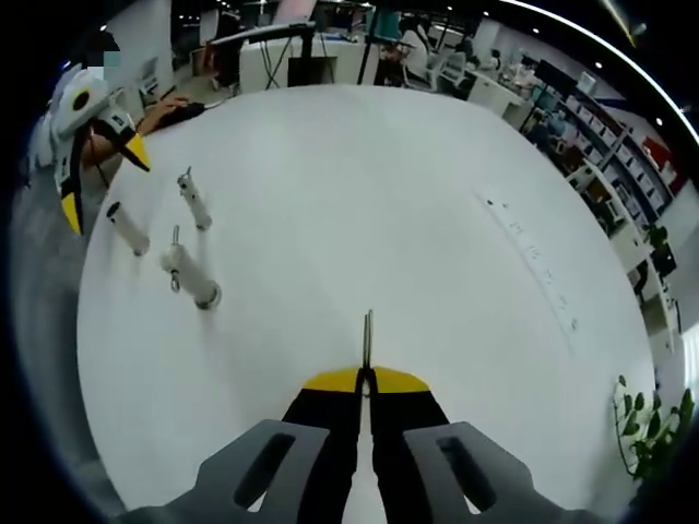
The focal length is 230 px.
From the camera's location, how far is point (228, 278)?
17.4 cm

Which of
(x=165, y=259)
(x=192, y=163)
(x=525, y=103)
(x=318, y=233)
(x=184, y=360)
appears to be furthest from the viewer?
(x=525, y=103)

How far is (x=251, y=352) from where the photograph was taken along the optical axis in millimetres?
150

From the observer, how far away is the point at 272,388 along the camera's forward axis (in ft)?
0.46

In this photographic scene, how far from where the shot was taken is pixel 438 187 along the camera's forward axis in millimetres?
284

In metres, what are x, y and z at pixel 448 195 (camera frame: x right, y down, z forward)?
(0.116, -0.093, 0.278)

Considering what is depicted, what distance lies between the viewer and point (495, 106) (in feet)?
7.09

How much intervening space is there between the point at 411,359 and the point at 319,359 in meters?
0.07

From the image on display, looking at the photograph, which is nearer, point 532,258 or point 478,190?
point 532,258

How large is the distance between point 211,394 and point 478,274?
268mm

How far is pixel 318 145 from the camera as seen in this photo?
287 mm

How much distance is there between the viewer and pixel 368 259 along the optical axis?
0.21m

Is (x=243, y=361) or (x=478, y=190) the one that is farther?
(x=478, y=190)

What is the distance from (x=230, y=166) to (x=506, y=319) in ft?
1.21

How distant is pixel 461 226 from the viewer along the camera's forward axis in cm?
25.3

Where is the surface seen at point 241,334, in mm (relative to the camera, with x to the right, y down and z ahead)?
(-90, 51, 154)

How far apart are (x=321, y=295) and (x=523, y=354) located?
211 mm
